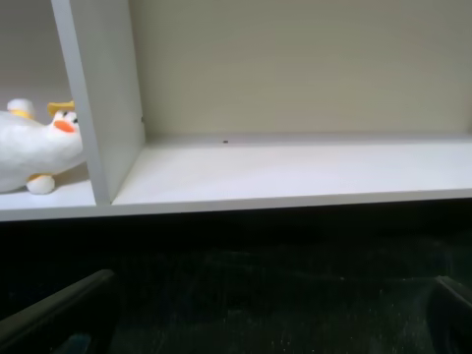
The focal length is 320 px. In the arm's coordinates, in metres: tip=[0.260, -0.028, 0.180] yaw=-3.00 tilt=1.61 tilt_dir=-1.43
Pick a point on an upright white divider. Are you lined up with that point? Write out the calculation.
Upright white divider: pixel (98, 98)
Going straight down, the gripper lands: below the picture
Error right in the picture ≈ -0.157 m
Error up in the picture ≈ 0.202 m
Picture right, in the arm's axes = (cos(yaw), sin(yaw)) = (cos(-3.00), sin(-3.00)) = (-0.990, -0.141)
Picture up, in the arm's axes = (-sin(yaw), cos(yaw)) = (0.141, -0.990)
Move = error right * picture right + error up * picture up = -0.157 * (-0.990, -0.141) + 0.202 * (0.141, -0.990) = (0.184, -0.178) m
Goal = tip + move = (0.260, -0.028) + (0.184, -0.178) = (0.444, -0.206) m
Distance to move = sqrt(0.184^2 + (-0.178)^2) = 0.256 m
Lined up (within 0.02 m)? 0.256 >= 0.02, so no
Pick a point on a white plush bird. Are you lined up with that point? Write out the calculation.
White plush bird: pixel (15, 147)
Going straight down, the gripper lands: below the picture
Error right in the picture ≈ -0.232 m
Error up in the picture ≈ 0.186 m
Picture right, in the arm's axes = (cos(yaw), sin(yaw)) = (cos(-3.00), sin(-3.00)) = (-0.990, -0.141)
Picture up, in the arm's axes = (-sin(yaw), cos(yaw)) = (0.141, -0.990)
Move = error right * picture right + error up * picture up = -0.232 * (-0.990, -0.141) + 0.186 * (0.141, -0.990) = (0.256, -0.151) m
Goal = tip + move = (0.260, -0.028) + (0.256, -0.151) = (0.516, -0.179) m
Distance to move = sqrt(0.256^2 + (-0.151)^2) = 0.297 m
Lined up (within 0.02 m)? 0.297 >= 0.02, so no
